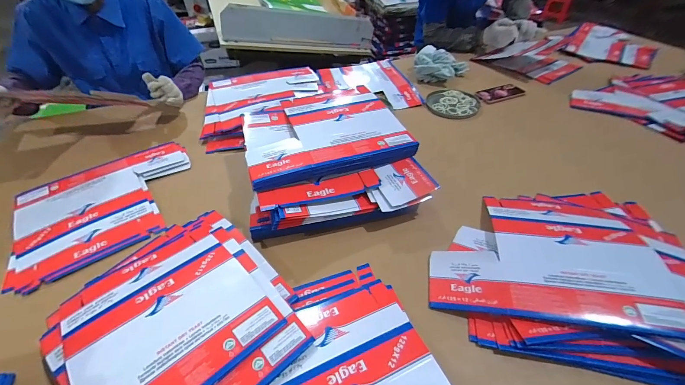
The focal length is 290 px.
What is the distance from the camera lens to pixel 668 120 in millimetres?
884

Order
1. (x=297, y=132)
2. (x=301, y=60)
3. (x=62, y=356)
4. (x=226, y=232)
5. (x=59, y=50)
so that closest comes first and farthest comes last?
(x=62, y=356) < (x=226, y=232) < (x=297, y=132) < (x=59, y=50) < (x=301, y=60)

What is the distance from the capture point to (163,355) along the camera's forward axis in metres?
0.382

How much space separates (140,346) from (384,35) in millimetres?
2480

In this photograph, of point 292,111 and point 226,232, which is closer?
point 226,232

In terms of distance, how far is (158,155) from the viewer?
75.1 centimetres

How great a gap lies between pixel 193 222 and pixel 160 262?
4.58 inches

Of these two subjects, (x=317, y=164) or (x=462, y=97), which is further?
(x=462, y=97)

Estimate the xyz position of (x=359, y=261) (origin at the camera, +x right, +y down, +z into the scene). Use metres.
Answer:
(0.031, 0.129, 0.547)

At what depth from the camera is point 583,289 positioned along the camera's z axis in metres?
0.451

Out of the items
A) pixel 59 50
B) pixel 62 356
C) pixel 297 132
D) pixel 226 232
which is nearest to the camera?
pixel 62 356

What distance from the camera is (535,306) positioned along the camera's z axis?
445 mm

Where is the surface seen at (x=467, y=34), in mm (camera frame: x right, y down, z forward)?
(493, -623, 1163)

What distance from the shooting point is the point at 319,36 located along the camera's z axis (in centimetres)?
201.5

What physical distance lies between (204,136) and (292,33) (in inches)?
56.69

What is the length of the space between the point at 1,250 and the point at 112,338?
0.425 m

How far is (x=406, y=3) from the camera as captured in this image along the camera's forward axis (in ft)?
6.719

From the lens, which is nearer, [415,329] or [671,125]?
[415,329]

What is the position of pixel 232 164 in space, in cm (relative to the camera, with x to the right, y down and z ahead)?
(-27.9, -7.2, 75.0)

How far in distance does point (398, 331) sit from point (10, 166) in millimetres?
1078

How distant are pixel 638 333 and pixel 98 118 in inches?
53.33

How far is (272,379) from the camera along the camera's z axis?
0.386 m

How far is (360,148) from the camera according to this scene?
0.599m
